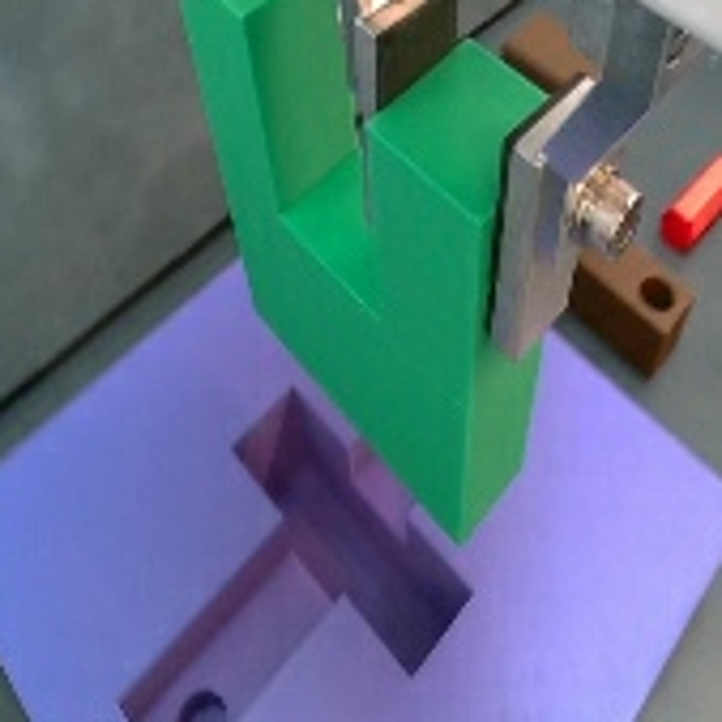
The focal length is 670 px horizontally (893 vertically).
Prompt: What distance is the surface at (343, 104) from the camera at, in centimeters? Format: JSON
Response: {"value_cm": 19.2}

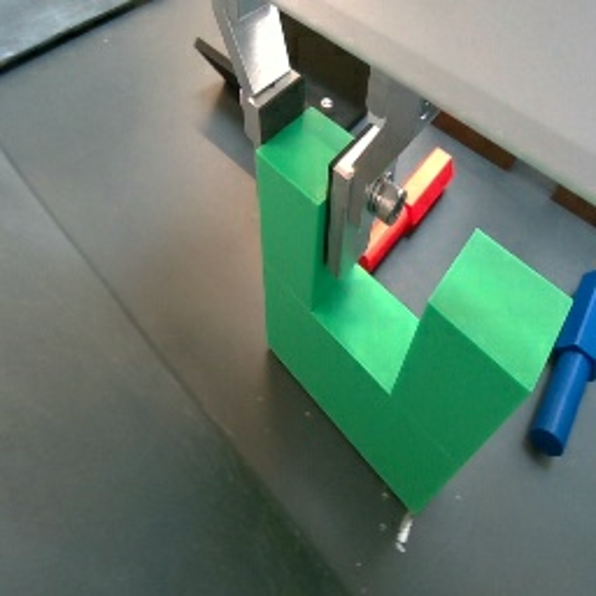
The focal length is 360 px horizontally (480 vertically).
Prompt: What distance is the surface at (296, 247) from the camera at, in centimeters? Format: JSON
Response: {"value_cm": 13.8}

